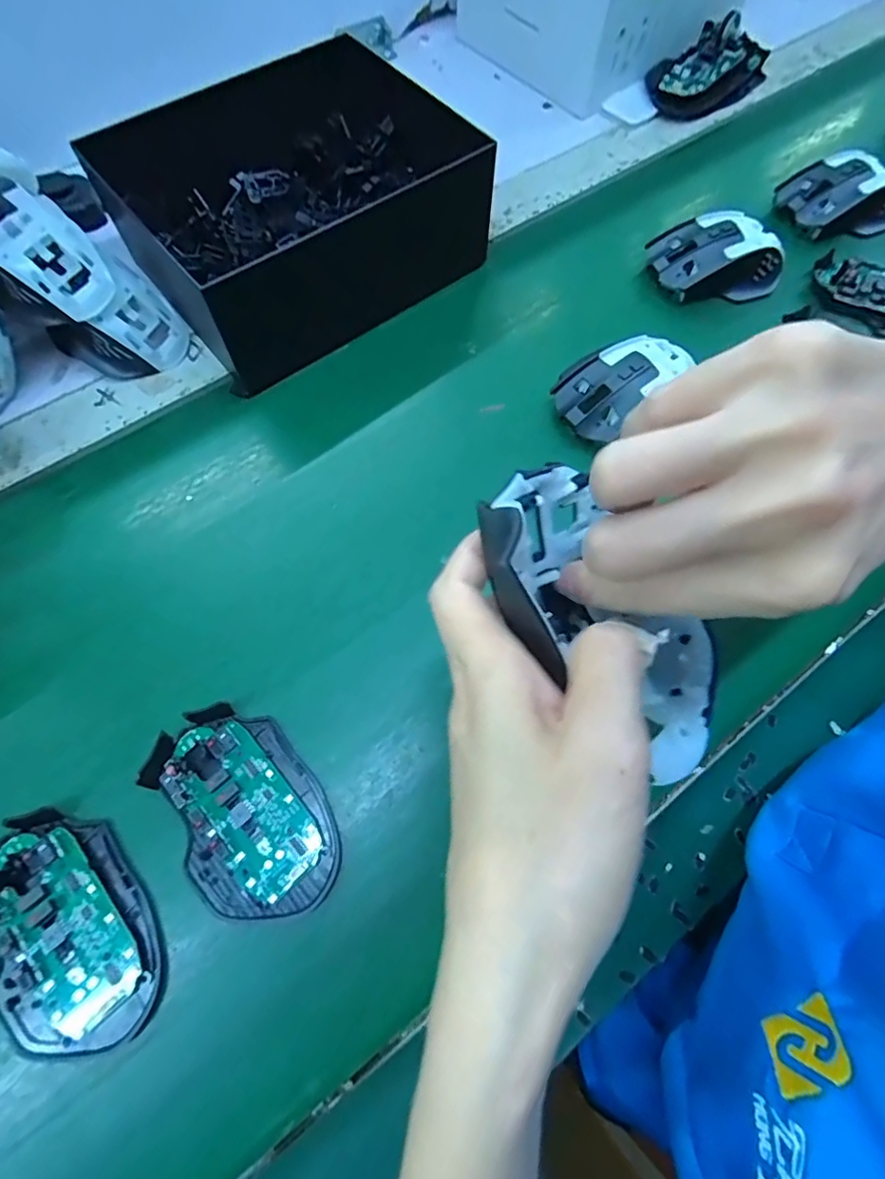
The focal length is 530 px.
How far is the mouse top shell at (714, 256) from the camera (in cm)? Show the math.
Endpoints: (645, 256), (784, 256)
Physical span ≈ 11.0 cm
Span in the image = 784 − 645 = 139 px
Distance = focal length × physical span / span in the image = 530 × 11.0 / 139 = 41.9 cm
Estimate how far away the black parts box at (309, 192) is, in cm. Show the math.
Endpoints: (172, 306), (482, 130)
Physical span ≈ 26.7 cm
Span in the image = √((482 − 172)² + (306 − 130)²) = 356 px
Distance = focal length × physical span / span in the image = 530 × 26.7 / 356 = 39.8 cm
